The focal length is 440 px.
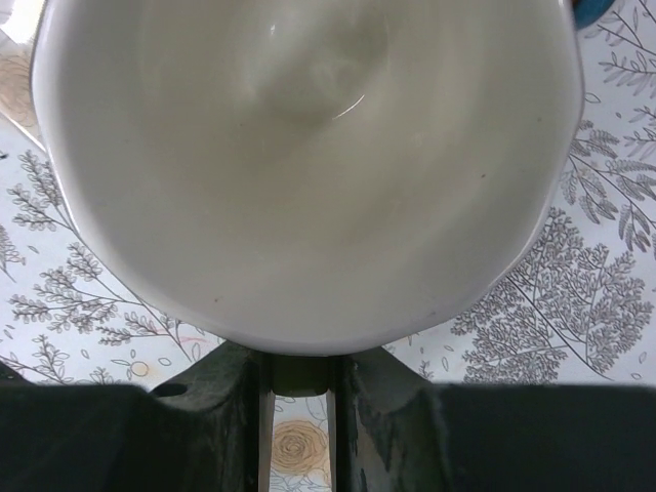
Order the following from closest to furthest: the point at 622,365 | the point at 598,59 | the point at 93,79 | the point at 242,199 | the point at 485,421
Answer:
the point at 485,421 < the point at 93,79 < the point at 242,199 < the point at 598,59 < the point at 622,365

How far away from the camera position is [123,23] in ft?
0.258

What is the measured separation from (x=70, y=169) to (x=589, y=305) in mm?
248

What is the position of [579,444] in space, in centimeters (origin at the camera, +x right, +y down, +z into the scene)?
(1.8, 1.4, 3.2)

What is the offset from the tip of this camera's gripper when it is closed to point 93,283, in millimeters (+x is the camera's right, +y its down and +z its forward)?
(-103, -2, 56)

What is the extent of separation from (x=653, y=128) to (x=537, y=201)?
175mm

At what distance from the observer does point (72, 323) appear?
0.210 meters

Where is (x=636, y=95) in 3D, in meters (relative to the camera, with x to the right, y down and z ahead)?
(0.137, -0.067, 0.204)

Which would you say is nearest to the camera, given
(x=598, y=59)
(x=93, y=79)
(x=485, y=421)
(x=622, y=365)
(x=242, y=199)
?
(x=485, y=421)

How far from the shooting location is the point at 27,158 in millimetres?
183

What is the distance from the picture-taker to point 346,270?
0.092 metres

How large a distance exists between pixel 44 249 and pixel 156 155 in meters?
0.146

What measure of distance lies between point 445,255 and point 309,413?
0.181m

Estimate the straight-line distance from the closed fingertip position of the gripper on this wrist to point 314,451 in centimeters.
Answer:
14.1

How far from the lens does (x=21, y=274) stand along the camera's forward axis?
0.199 m

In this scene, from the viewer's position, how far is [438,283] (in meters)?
0.087

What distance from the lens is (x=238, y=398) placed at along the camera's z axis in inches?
2.58

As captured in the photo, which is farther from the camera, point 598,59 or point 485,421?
point 598,59

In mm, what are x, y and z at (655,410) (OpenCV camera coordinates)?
(25, 12, 34)

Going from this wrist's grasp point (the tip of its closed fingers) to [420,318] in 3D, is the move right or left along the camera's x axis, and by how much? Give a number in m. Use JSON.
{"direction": "right", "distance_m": 0.027}

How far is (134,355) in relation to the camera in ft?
0.719

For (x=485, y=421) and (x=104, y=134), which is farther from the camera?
(x=104, y=134)

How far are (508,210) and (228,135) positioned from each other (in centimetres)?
6.3

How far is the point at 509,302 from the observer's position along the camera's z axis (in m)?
0.232

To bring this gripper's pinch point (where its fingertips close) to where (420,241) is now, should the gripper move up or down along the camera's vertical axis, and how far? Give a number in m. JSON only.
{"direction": "up", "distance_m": 0.021}

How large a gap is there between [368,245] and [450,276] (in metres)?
0.017

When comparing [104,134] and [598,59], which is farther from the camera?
[598,59]
